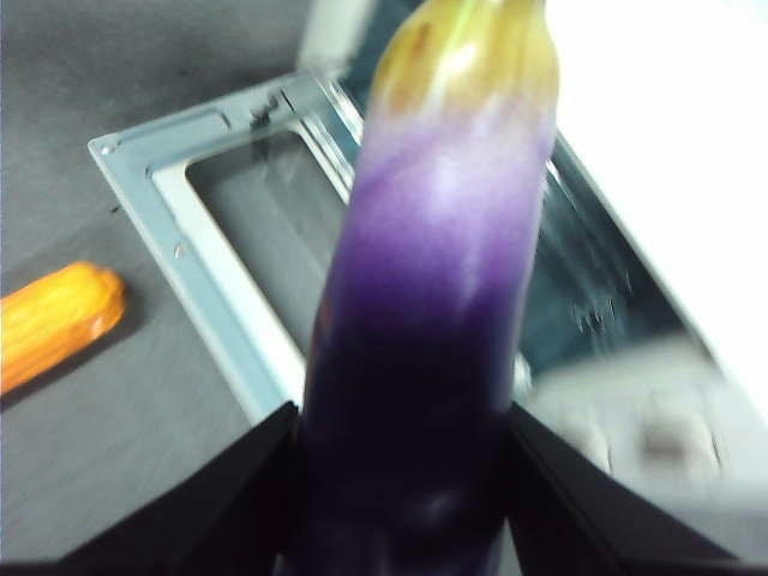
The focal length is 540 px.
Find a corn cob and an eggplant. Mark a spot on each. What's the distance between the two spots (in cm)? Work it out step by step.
Corn cob: at (54, 317), depth ≈ 29.3 cm
Eggplant: at (438, 301), depth ≈ 8.3 cm
Offset across the image ≈ 19.0 cm
Depth offset = 29.3 - 8.3 = 21.0 cm
Distance = √(offset across the image² + depth offset²) = √(19.0² + 21.0²) = 28.3 cm
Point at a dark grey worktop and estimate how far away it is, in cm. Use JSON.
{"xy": [121, 469], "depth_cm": 31.8}
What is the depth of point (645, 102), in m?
0.268
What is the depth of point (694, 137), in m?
0.260
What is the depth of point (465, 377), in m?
0.085
